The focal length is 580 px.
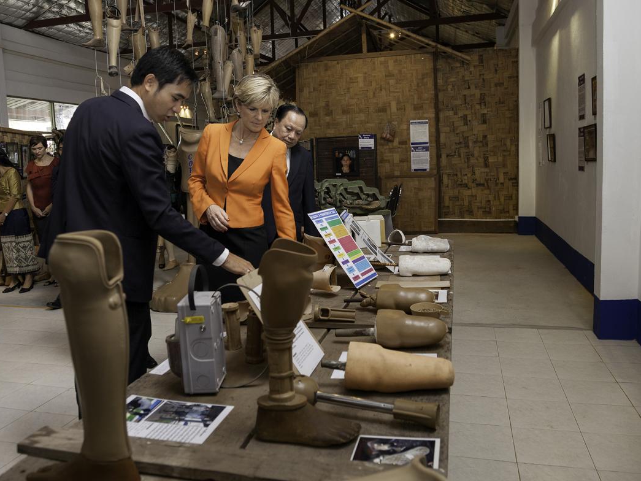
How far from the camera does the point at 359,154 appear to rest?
10.5 meters

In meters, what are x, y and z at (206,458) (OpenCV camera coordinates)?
(-0.21, 0.41, 1.08)

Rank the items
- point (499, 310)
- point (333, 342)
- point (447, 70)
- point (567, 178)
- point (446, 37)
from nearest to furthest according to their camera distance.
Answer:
point (333, 342), point (499, 310), point (567, 178), point (447, 70), point (446, 37)

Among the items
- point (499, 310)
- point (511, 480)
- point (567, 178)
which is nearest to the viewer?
point (511, 480)

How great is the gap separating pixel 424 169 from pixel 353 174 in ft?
4.29

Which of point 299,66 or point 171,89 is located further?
point 299,66

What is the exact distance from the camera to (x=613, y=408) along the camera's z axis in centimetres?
320

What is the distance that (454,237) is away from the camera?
33.6ft

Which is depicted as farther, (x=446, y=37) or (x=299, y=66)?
(x=446, y=37)

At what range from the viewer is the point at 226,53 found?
507 centimetres

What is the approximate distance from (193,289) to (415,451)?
0.61 metres

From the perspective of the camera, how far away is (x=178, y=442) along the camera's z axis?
118cm

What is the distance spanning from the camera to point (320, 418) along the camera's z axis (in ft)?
3.90

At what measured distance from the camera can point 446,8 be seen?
512 inches

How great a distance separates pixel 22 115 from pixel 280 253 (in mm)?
14784

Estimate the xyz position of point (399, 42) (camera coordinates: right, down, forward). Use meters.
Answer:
(1.47, -3.71, 10.76)

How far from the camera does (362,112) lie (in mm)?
10635

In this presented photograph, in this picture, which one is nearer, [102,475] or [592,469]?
[102,475]

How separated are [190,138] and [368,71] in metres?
5.62

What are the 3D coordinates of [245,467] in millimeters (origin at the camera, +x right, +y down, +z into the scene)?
(-136, 410, 1044)

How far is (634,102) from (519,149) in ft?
20.5

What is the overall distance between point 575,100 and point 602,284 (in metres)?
3.05

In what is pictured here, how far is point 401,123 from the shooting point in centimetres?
1052
